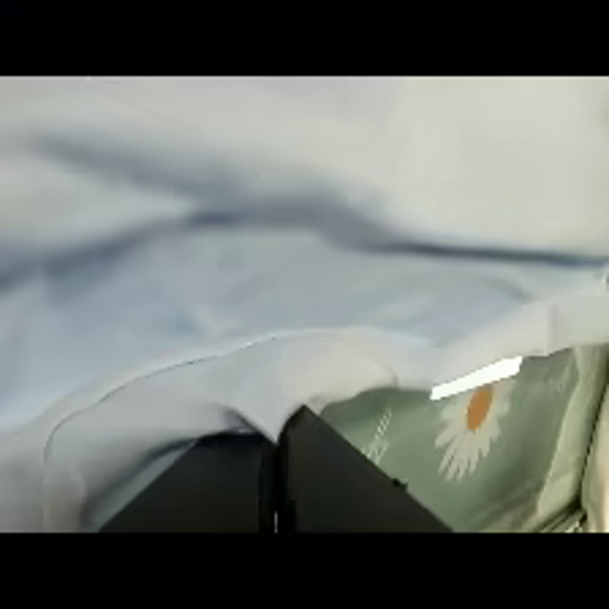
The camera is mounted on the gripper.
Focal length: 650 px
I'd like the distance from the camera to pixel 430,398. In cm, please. 44.8cm
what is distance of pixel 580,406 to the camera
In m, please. 0.693m
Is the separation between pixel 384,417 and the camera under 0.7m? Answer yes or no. yes
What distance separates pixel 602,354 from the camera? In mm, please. 698mm
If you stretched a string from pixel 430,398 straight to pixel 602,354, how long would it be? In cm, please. 34.7cm
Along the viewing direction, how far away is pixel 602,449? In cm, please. 74.9cm
